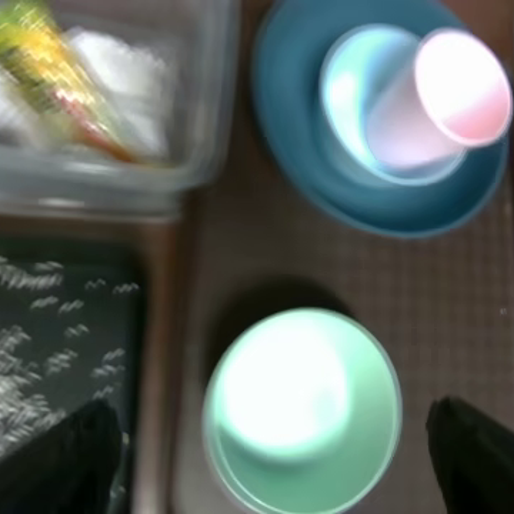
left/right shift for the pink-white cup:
right: 118 millimetres
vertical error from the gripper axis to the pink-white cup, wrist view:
up: 34 millimetres
